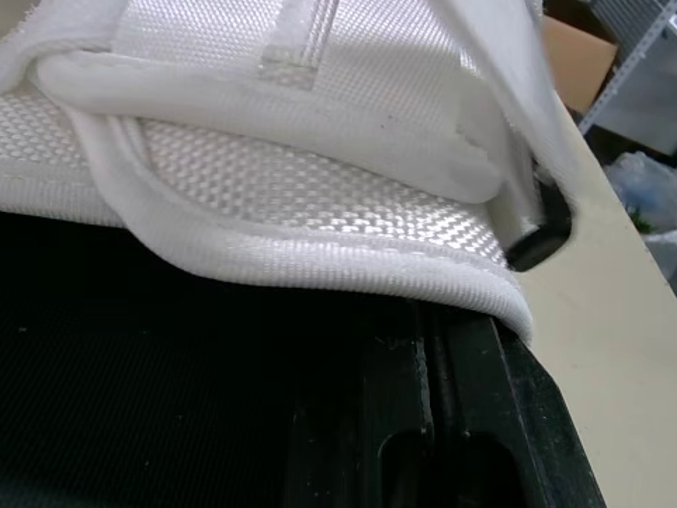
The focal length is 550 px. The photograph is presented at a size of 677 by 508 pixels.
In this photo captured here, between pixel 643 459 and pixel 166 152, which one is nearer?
pixel 166 152

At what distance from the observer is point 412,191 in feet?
0.23

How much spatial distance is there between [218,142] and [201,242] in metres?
0.01

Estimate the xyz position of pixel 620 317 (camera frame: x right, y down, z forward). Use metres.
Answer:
(0.085, 0.019, 0.165)

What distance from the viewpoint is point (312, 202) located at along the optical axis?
6.4 centimetres

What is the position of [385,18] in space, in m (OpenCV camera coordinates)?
(0.007, -0.035, 0.079)

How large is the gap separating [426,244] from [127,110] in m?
0.04

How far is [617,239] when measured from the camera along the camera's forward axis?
19.7cm

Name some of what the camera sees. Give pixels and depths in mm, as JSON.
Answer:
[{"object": "straps", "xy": [267, 100], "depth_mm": 67}]

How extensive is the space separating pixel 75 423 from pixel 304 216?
4.3 cm

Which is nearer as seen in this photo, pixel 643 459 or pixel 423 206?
pixel 423 206

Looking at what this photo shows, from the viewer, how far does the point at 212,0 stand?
0.08m

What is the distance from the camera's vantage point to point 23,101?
0.238 ft

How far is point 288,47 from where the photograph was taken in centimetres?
7.2

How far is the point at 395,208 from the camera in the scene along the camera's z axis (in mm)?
67

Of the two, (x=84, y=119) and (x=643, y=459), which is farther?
(x=643, y=459)

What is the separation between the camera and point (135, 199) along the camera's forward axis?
6.4cm
